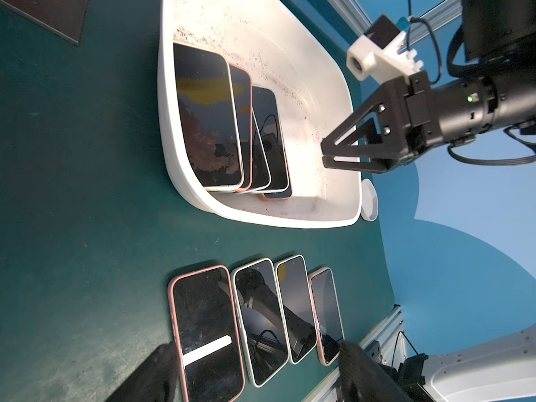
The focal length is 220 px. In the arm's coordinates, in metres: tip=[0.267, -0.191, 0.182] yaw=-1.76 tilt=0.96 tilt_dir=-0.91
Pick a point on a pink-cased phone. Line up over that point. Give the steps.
Pink-cased phone: pixel (196, 272)
Spot straight below the gripper: (140, 301)
Error right in the picture ~ 0.052 m
Error up in the picture ~ 0.023 m
Picture right, in the arm's axes = (cos(yaw), sin(yaw)) = (cos(-1.76), sin(-1.76)) = (-0.188, -0.982)
Picture up, in the arm's axes = (-sin(yaw), cos(yaw)) = (0.982, -0.188)
Move = error right * picture right + error up * picture up = 0.052 * (-0.188, -0.982) + 0.023 * (0.982, -0.188) = (0.013, -0.055) m
New position = tip + move = (0.267, -0.191) + (0.013, -0.055) = (0.280, -0.246) m
Length of the move = sqrt(0.013**2 + (-0.055)**2) = 0.057 m
Lined up already (within 0.02 m)? 0.057 >= 0.02, so no
